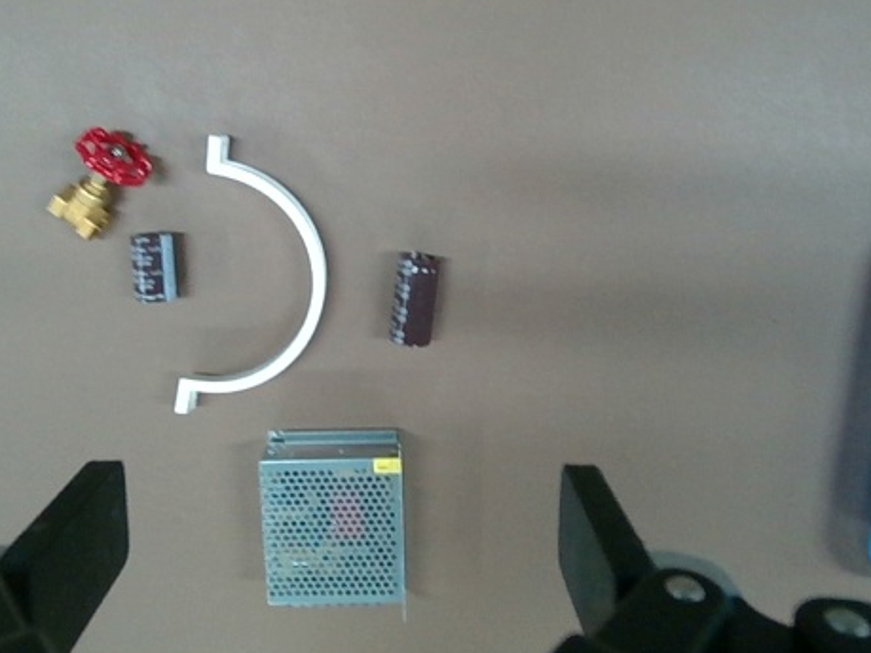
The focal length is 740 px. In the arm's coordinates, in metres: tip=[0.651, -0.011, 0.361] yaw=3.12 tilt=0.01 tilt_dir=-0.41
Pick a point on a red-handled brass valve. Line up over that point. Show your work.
Red-handled brass valve: pixel (120, 162)
Going straight down, the gripper lands at: (382, 270)
Offset right in the image ~ -0.169 m
Offset up in the image ~ 0.081 m
Image right, in the arm's axes = (cos(yaw), sin(yaw)) = (cos(3.12), sin(3.12)) = (-1.000, 0.022)
Image up, in the arm's axes = (-sin(yaw), cos(yaw)) = (-0.022, -1.000)
Move = offset right * image right + offset up * image up = -0.169 * (-1.000, 0.022) + 0.081 * (-0.022, -1.000) = (0.167, -0.085) m
Target = tip + move = (0.651, -0.011) + (0.167, -0.085) = (0.818, -0.096) m
Length of the move = sqrt(0.167**2 + (-0.085)**2) = 0.187 m
Already lined up (within 0.02 m)? 0.187 >= 0.02, so no
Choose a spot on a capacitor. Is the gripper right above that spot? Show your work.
Capacitor: pixel (414, 298)
Going straight down, the gripper lands at: (382, 270)
Offset right in the image ~ 0.022 m
Offset up in the image ~ -0.016 m
Image right, in the arm's axes = (cos(yaw), sin(yaw)) = (cos(3.12), sin(3.12)) = (-1.000, 0.022)
Image up, in the arm's axes = (-sin(yaw), cos(yaw)) = (-0.022, -1.000)
Move = offset right * image right + offset up * image up = 0.022 * (-1.000, 0.022) + (-0.016) * (-0.022, -1.000) = (-0.022, 0.016) m
Target = tip + move = (0.651, -0.011) + (-0.022, 0.016) = (0.629, 0.005) m
Length of the move = sqrt((-0.022)**2 + 0.016**2) = 0.027 m
Lined up (within 0.02 m)? 0.027 >= 0.02, so no
